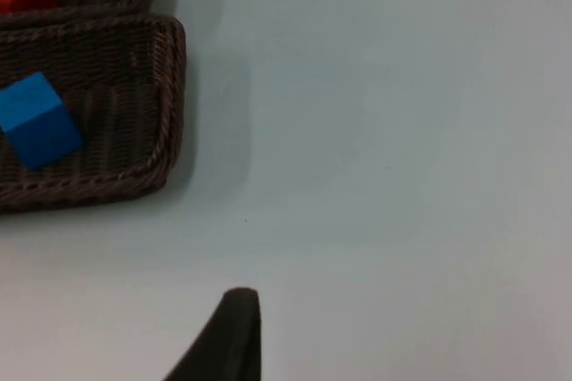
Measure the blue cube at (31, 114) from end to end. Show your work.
Actual size: about 7.0 cm
Endpoints: (14, 83), (56, 160)
Size in the image = sqrt((56 - 14)^2 + (160 - 83)^2) = 88 px
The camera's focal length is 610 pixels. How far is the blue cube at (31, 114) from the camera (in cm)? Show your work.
Depth = focal length * actual size / size in the image = 610 * 7.0 / 88 = 48.5 cm
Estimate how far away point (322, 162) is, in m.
0.502
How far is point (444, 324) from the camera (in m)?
0.404
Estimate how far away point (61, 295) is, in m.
0.448
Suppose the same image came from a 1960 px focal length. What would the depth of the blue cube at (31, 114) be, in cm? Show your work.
Depth = focal length * actual size / size in the image = 1960 * 7.0 / 88 = 155.9 cm
